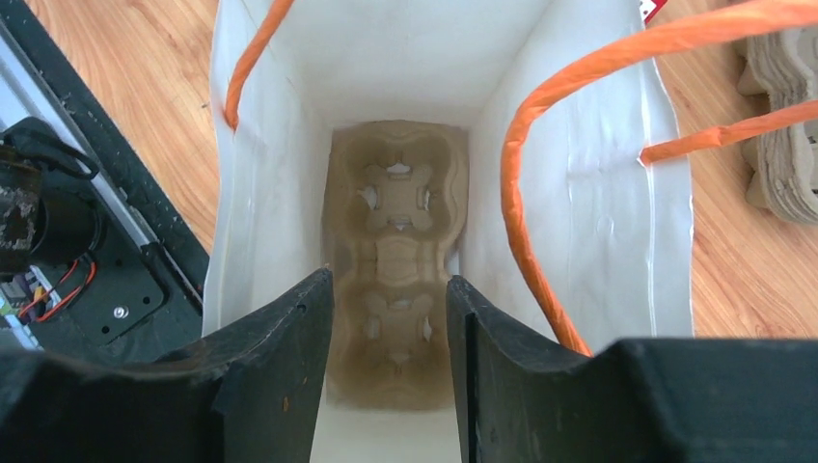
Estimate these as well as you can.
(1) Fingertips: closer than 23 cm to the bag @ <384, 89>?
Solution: yes
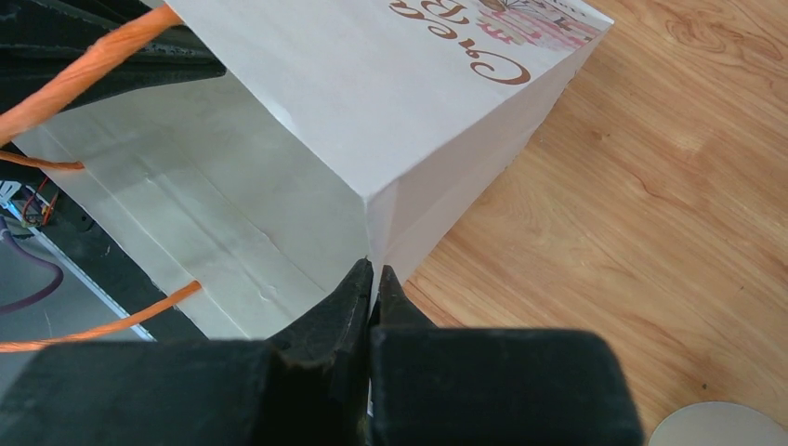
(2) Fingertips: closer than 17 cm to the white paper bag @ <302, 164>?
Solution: yes
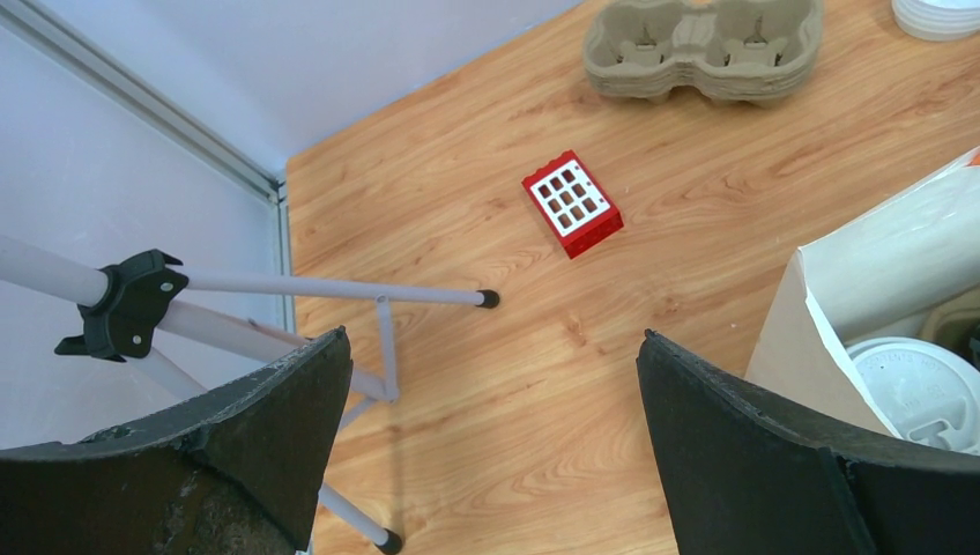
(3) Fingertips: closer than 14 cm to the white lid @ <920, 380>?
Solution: no
